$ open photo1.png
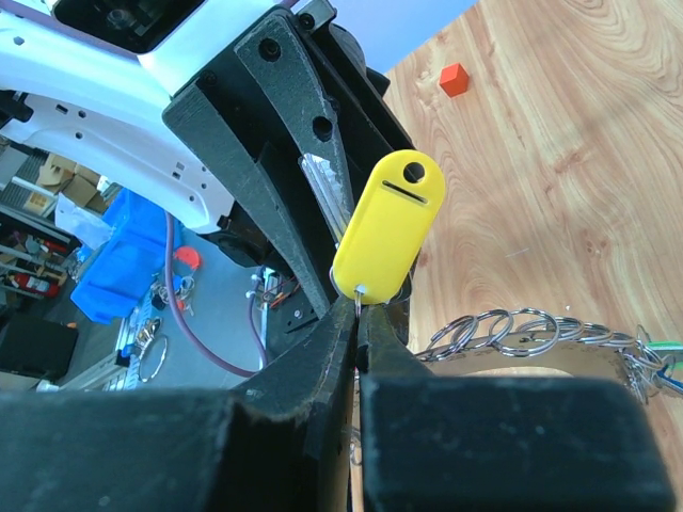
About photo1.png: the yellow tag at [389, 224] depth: 13 cm.
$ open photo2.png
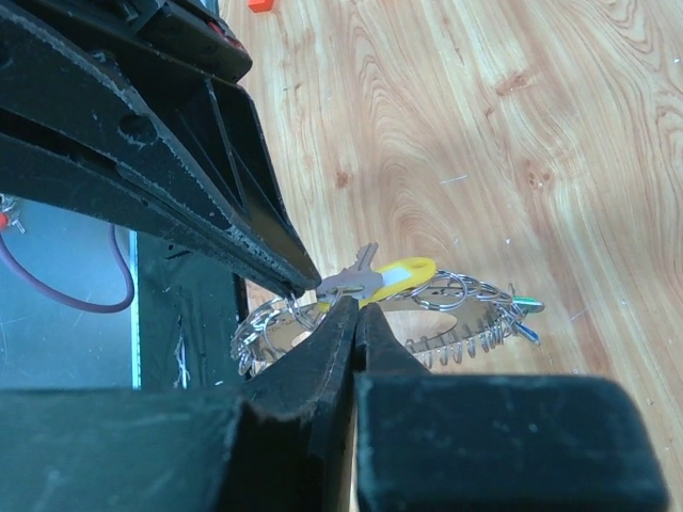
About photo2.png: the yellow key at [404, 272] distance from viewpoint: 17 cm.
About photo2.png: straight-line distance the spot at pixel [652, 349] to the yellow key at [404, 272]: 21 cm.
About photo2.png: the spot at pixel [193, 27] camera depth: 14 cm.
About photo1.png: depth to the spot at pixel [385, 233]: 13 cm.
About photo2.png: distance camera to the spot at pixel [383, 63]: 44 cm.
